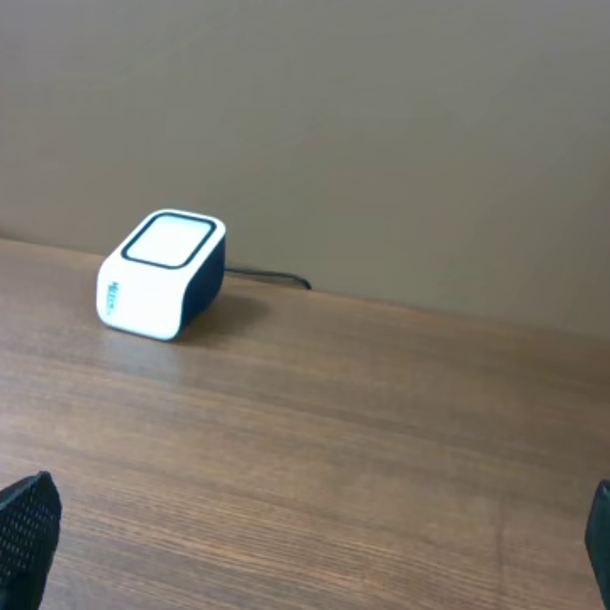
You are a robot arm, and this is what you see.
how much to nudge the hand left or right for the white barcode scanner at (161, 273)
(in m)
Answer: It's 0.148 m left.
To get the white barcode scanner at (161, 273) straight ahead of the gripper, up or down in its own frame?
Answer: You'd move down.
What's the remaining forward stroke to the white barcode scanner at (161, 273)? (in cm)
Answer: That'd be 38.8 cm.
